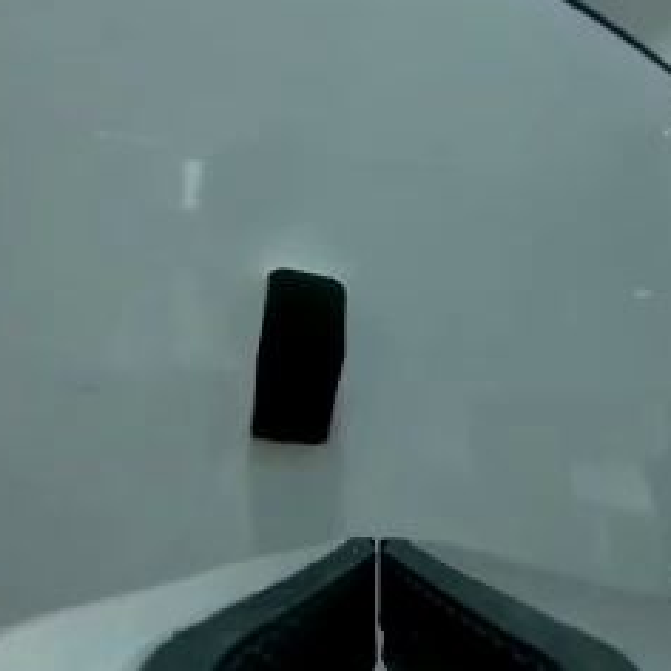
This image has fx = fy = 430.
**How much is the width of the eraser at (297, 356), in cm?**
5.4 centimetres

